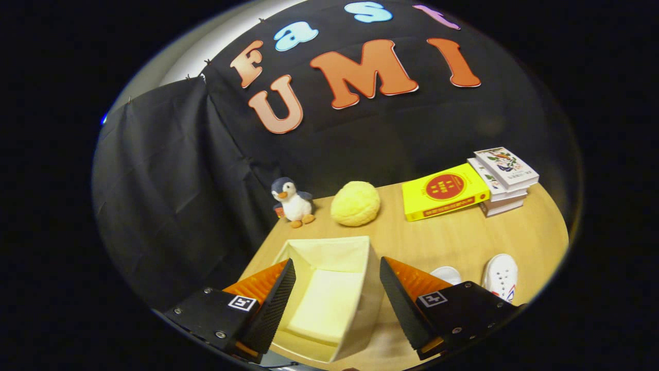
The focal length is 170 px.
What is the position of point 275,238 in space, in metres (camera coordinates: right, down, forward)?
(-0.248, 0.218, 0.648)

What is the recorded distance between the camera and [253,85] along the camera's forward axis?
659 millimetres

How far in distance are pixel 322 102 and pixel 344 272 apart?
72.9 cm

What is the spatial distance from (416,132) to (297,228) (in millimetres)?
663

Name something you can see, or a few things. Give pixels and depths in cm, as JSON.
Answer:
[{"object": "plush penguin", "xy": [292, 202], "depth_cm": 63.4}, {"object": "table", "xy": [463, 237], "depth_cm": 32.4}, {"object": "yellow fluffy ball", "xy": [355, 203], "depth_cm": 49.0}, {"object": "yellow book", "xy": [444, 192], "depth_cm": 42.4}, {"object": "cream storage box", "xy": [355, 247], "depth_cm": 28.6}]

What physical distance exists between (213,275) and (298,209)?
73.0 cm

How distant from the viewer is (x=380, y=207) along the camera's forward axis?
0.579 metres

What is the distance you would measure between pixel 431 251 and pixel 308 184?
0.761m

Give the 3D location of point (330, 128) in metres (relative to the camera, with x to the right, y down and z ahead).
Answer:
(-0.023, -0.330, 0.706)

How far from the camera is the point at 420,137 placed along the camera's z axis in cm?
59.9

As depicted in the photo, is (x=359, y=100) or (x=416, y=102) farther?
(x=359, y=100)

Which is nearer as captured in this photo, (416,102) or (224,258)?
(416,102)

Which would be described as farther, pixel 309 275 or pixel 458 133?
pixel 458 133

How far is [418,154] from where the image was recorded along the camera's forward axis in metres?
0.644

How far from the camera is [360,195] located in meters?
0.497

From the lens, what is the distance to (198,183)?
29.84 inches

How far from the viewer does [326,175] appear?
2.883ft

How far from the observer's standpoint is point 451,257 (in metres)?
0.297
